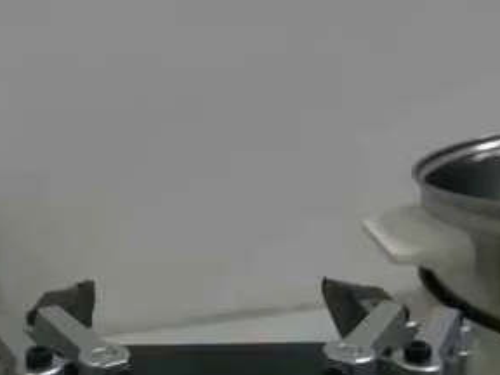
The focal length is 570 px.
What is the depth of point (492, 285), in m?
0.30
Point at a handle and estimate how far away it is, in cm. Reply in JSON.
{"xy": [412, 236], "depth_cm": 33.6}
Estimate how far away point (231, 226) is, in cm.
72.2
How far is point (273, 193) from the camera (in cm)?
71.2
